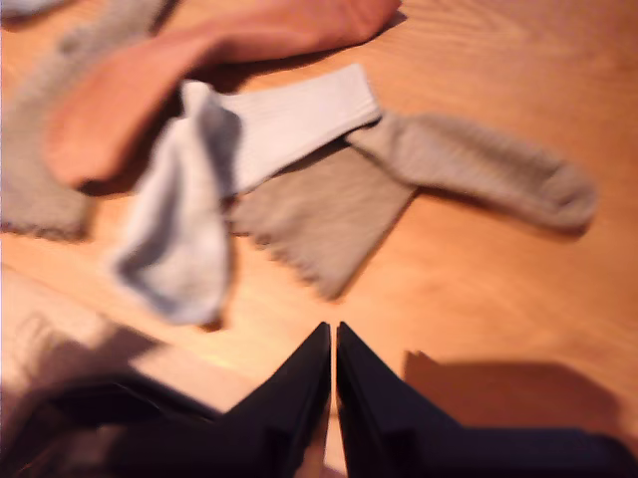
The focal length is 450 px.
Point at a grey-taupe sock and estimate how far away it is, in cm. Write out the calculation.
Pixel: (442, 151)
Opposite edges: (362, 128), (596, 201)
Size in pixels = √((596 - 362)² + (201 - 128)²) = 245 px
Real size ≈ 14.9 cm
Distance = focal length × real size / size in pixels = 450 × 14.9 / 245 = 27.4 cm
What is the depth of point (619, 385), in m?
0.241
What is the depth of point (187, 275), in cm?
24.5
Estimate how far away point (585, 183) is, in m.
0.280
